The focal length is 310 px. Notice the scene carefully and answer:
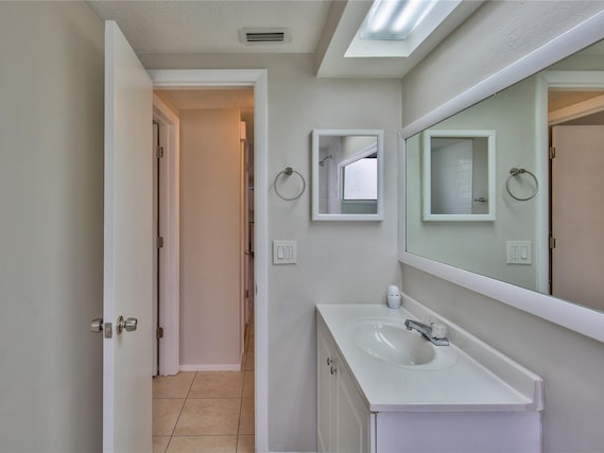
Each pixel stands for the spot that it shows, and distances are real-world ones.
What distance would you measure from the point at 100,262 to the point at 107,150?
55cm

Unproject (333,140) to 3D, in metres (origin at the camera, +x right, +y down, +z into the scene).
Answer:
(0.18, -0.47, 1.67)

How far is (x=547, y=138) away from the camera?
784mm

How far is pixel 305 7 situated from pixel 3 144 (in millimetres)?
1198

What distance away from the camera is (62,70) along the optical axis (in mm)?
1173

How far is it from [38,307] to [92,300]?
0.99 feet

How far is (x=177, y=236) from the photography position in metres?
2.57

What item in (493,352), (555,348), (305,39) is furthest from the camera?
(305,39)

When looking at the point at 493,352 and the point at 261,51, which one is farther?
the point at 261,51

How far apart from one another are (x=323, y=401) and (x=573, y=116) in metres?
1.49

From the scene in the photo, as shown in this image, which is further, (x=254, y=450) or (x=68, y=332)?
(x=254, y=450)

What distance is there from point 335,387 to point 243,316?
5.85ft

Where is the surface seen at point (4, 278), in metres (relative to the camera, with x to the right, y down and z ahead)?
(-0.88, 0.15, 0.94)

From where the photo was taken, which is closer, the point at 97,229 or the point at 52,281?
the point at 52,281

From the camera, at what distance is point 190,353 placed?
2.66m

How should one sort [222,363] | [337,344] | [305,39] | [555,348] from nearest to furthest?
[555,348] < [337,344] < [305,39] < [222,363]

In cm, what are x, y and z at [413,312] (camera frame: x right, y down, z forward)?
(57, 44, 154)

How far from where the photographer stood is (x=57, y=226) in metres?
1.15

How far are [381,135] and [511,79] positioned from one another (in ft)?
2.55

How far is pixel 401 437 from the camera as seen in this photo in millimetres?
828

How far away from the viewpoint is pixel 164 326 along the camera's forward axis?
2574mm

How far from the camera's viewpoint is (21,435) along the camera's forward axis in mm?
979

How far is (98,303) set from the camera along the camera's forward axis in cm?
139
